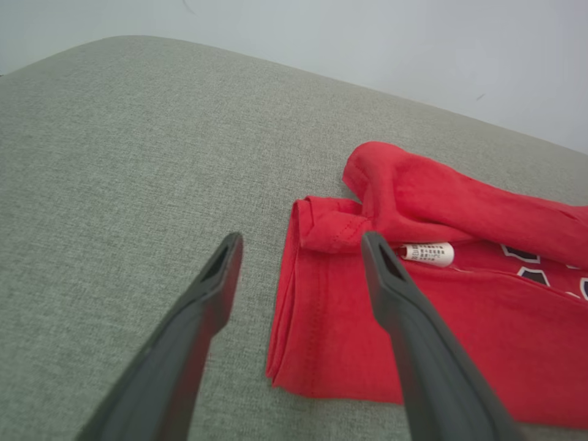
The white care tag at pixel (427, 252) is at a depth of 15 cm.
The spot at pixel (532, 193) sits 24 cm from the camera.
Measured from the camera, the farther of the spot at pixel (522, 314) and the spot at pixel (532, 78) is the spot at pixel (532, 78).
